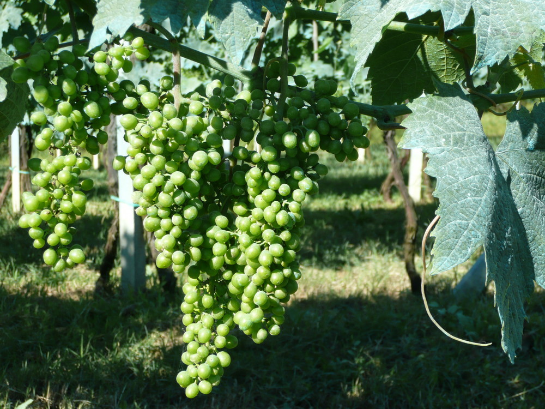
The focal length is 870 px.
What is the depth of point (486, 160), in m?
0.75
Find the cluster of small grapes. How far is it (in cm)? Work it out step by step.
Pixel: (67, 134)
Opposite edges: (54, 270), (80, 44)
Apparent span = √((80 − 54)² + (270 − 44)²) = 227 px
Physical span ≈ 18.8 cm
Depth = focal length × physical span ÷ apparent span = 870 × 18.8 ÷ 227 = 72.1 cm
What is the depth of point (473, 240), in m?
0.72
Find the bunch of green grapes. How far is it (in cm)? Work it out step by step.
Pixel: (228, 204)
Opposite edges: (208, 392), (232, 78)
Apparent span = √((232 − 208)² + (392 − 78)²) = 315 px
Physical span ≈ 26.2 cm
Depth = focal length × physical span ÷ apparent span = 870 × 26.2 ÷ 315 = 72.4 cm
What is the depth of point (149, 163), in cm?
71.1
